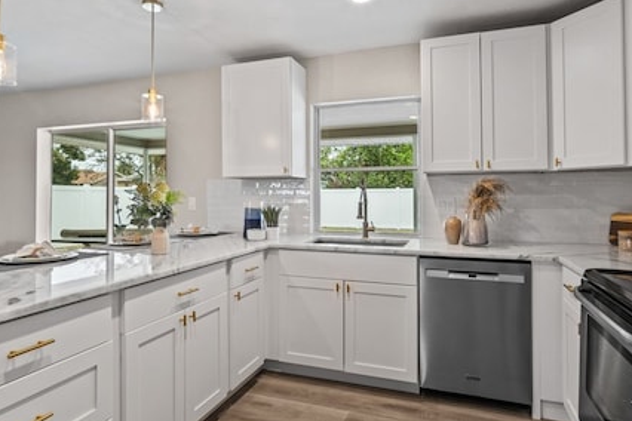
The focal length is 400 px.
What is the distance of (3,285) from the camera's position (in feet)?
4.80

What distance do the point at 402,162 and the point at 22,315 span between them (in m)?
2.70

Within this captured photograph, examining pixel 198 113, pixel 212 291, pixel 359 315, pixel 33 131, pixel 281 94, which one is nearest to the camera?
pixel 212 291

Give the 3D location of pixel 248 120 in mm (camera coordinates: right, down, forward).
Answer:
(-544, -734, 3302)

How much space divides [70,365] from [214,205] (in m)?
2.51

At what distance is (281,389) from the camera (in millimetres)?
2678

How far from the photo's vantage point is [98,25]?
9.51ft

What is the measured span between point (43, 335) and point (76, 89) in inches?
155

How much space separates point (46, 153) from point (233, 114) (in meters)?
2.70

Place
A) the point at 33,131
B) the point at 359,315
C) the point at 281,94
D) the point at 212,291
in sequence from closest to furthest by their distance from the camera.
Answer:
the point at 212,291 → the point at 359,315 → the point at 281,94 → the point at 33,131

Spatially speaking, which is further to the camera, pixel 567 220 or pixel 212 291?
pixel 567 220

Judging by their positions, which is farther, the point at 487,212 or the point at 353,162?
the point at 353,162

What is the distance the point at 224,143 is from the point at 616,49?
8.90 feet

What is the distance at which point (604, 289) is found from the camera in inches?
58.4

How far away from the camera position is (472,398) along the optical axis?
2.50 metres

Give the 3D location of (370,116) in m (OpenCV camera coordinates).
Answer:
(0.46, -0.80, 3.38)

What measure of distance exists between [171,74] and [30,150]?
203cm

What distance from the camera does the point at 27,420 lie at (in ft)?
4.12

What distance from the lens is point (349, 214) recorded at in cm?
347

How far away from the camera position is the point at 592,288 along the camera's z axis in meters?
1.60

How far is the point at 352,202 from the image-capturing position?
11.3ft

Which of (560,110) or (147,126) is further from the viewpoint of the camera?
(147,126)

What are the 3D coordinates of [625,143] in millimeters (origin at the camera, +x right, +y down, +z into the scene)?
(1689, -369, 2156)
